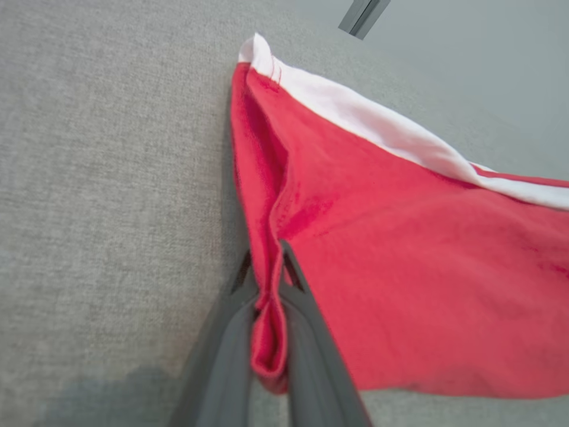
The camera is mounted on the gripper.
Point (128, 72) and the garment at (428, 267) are sixteen centimetres apart.
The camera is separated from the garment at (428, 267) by fourteen centimetres.
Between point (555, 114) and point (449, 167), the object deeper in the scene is point (555, 114).
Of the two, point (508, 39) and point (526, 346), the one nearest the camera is point (526, 346).
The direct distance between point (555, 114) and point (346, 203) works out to one hundred centimetres.
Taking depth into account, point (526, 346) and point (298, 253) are thirteen centimetres apart.
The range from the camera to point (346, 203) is fourteen centimetres.
